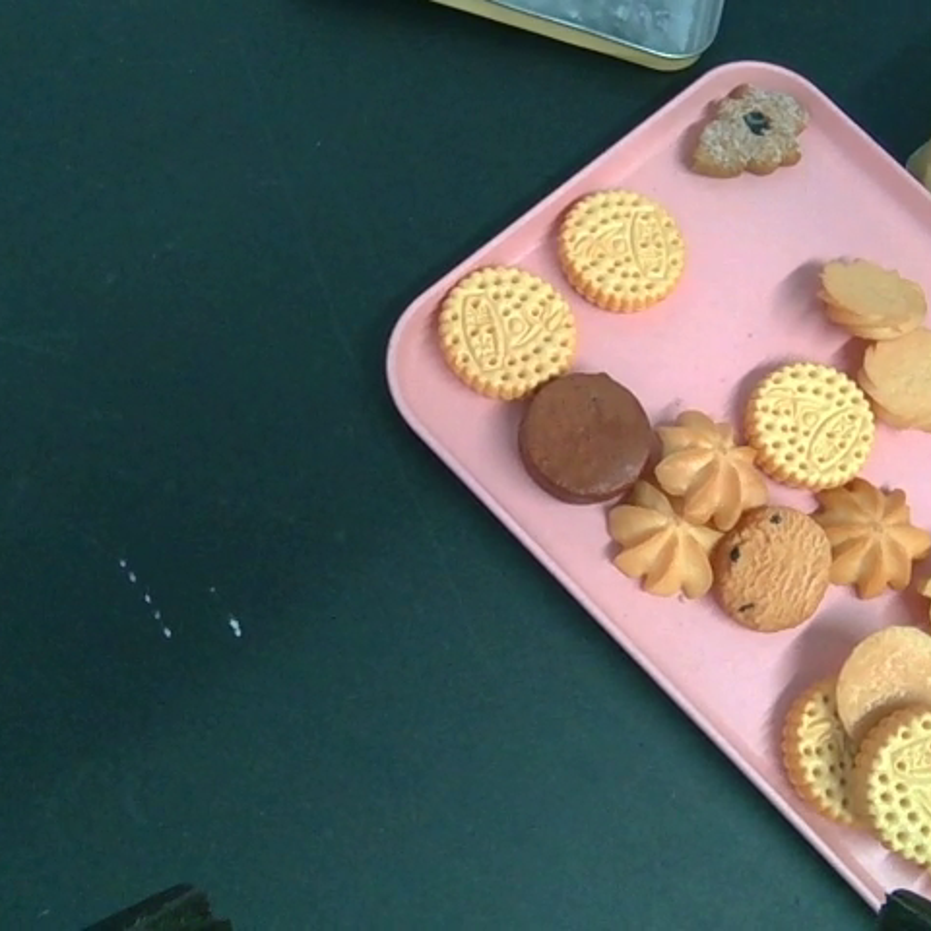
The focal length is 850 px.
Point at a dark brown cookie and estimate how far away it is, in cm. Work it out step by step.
Pixel: (586, 425)
Edges: (537, 391), (631, 484)
Size in pixels = √((631 − 537)² + (484 − 391)²) = 132 px
True size ≈ 4.4 cm
Depth = focal length × true size ÷ size in pixels = 850 × 4.4 ÷ 132 = 28.3 cm
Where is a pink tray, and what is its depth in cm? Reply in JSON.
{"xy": [842, 204], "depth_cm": 34.0}
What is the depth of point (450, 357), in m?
0.288
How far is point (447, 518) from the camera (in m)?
0.284
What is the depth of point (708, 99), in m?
0.340
